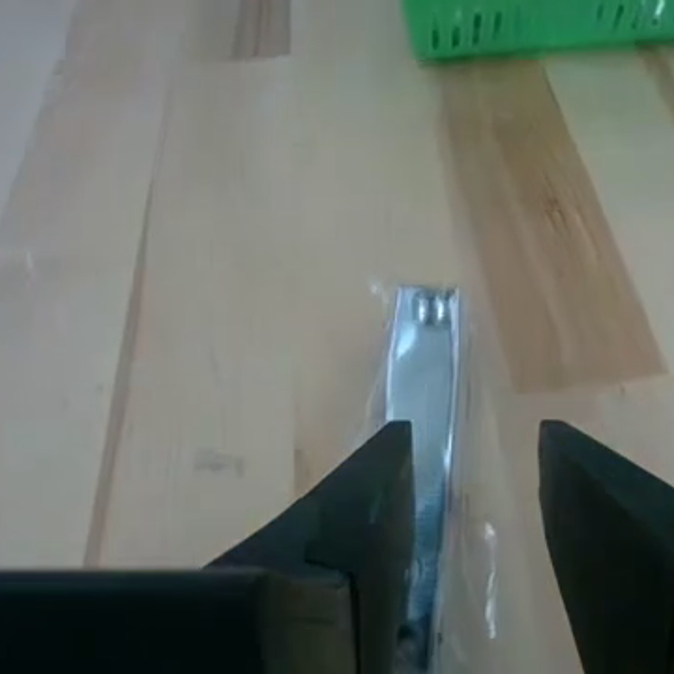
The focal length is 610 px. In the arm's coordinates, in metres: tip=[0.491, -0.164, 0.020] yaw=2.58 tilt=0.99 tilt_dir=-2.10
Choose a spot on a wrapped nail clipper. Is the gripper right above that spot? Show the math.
Wrapped nail clipper: pixel (425, 382)
Spot straight below the gripper: (482, 502)
Gap right in the picture ≈ -0.012 m
Gap up in the picture ≈ 0.023 m
Picture right, in the arm's axes = (cos(yaw), sin(yaw)) = (cos(2.58), sin(2.58)) = (-0.846, 0.533)
Picture up, in the arm's axes = (-sin(yaw), cos(yaw)) = (-0.533, -0.846)
Move = gap right × picture right + gap up × picture up = -0.012 × (-0.846, 0.533) + 0.023 × (-0.533, -0.846) = (-0.002, -0.026) m
New position = tip + move = (0.491, -0.164) + (-0.002, -0.026) = (0.489, -0.190) m
Length of the move = √((-0.002)² + (-0.026)²) = 0.026 m
Lined up (within 0.02 m)? 0.026 ≥ 0.02, so no
